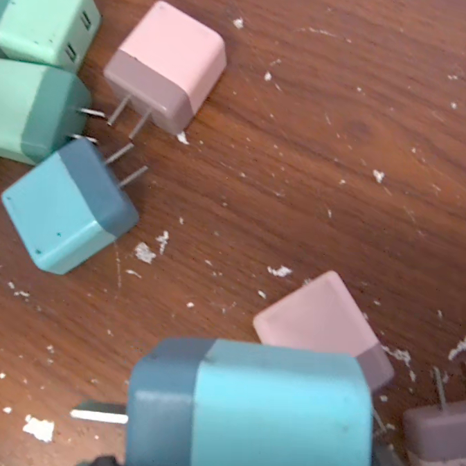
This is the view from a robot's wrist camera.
Prompt: If the two vertical halves of the frame changed places, would the teal box at (67, 205) be found to the left of the centre line?
Response: No

Prompt: Pulling the teal box at (67, 205) toward the side edge of the photo it's closest to: left or right?
Response: Left

